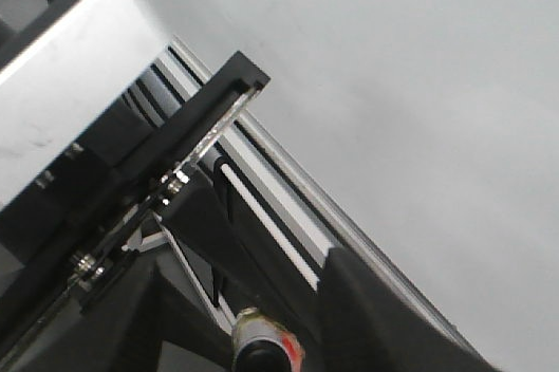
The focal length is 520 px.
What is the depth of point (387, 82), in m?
0.316
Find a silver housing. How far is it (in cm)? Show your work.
Location: (40, 118)
Edges: (1, 69), (68, 144)
Size in pixels = √((68 - 1)² + (144 - 69)²) = 101 px
Real size ≈ 2.1 cm
Distance from the camera = focal length · real size / size in pixels = 520 · 2.1 / 101 = 10.8 cm
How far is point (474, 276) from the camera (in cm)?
30.3
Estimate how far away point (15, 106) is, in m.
0.111
